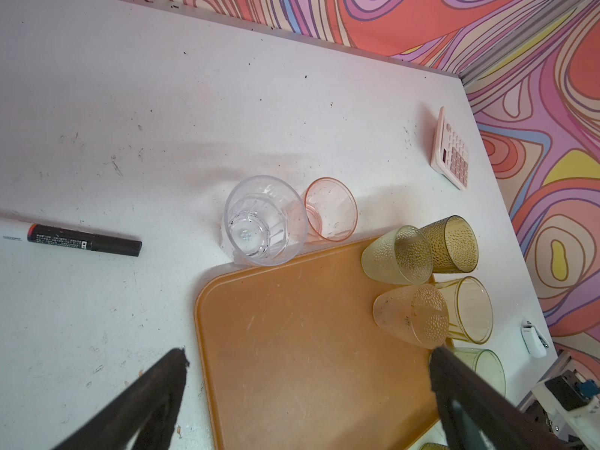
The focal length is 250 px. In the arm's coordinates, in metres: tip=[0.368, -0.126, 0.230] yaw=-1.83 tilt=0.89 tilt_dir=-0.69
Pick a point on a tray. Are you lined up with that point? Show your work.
Tray: at (314, 381)
Going straight down, the gripper lands at: (214, 330)
Offset right in the image ≈ 0.123 m
Offset up in the image ≈ -0.059 m
Image right, in the arm's axes = (cos(yaw), sin(yaw)) = (cos(-1.83), sin(-1.83)) = (-0.256, -0.967)
Image up, in the arm's axes = (-sin(yaw), cos(yaw)) = (0.967, -0.256)
Move = offset right × image right + offset up × image up = 0.123 × (-0.256, -0.967) + (-0.059) × (0.967, -0.256) = (-0.089, -0.104) m
Goal = tip + move = (0.368, -0.126) + (-0.089, -0.104) = (0.279, -0.230) m
Distance to move = √((-0.089)² + (-0.104)²) = 0.137 m
Lined up (within 0.02 m)? 0.137 ≥ 0.02, so no
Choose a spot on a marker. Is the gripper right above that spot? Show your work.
Marker: at (62, 235)
Going straight down, the gripper lands at: (214, 330)
Offset right in the image ≈ -0.140 m
Offset up in the image ≈ 0.080 m
Image right, in the arm's axes = (cos(yaw), sin(yaw)) = (cos(-1.83), sin(-1.83)) = (-0.256, -0.967)
Image up, in the arm's axes = (-sin(yaw), cos(yaw)) = (0.967, -0.256)
Move = offset right × image right + offset up × image up = -0.140 × (-0.256, -0.967) + 0.080 × (0.967, -0.256) = (0.113, 0.115) m
Goal = tip + move = (0.368, -0.126) + (0.113, 0.115) = (0.481, -0.011) m
Distance to move = √(0.113² + 0.115²) = 0.161 m
Lined up (within 0.02 m)? 0.161 ≥ 0.02, so no
